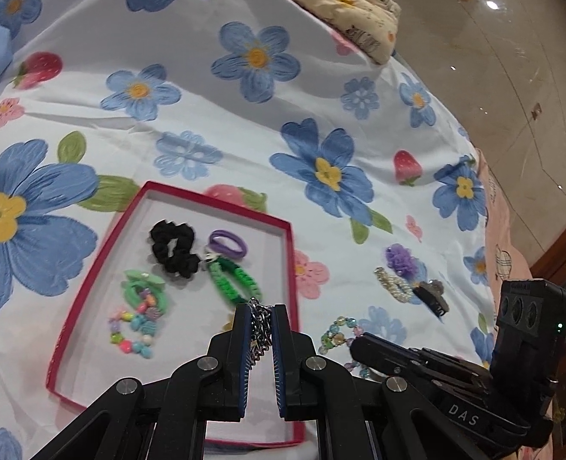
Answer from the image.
1. Locate the flowered bedsheet and estimate the distance from the camera (mm).
[195, 105], 438 mm
2. Give me the range from the camera to the shallow red-rimmed cardboard tray at [99, 264]. Measure in mm. Tell me briefly.
Roughly 213 mm from the viewpoint.
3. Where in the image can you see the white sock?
I don't see a white sock.
4. Looking at this photo, what's the depth of point [406, 221] in mm? Tell me briefly.
687 mm, roughly.
5. what is distance of point [245, 293] to the camera
Measure in mm. Tell me briefly.
289 mm from the camera.
6. Is it the black fabric scrunchie or point [121, 350] that's farther from the camera? Tell me briefly.
That's the black fabric scrunchie.
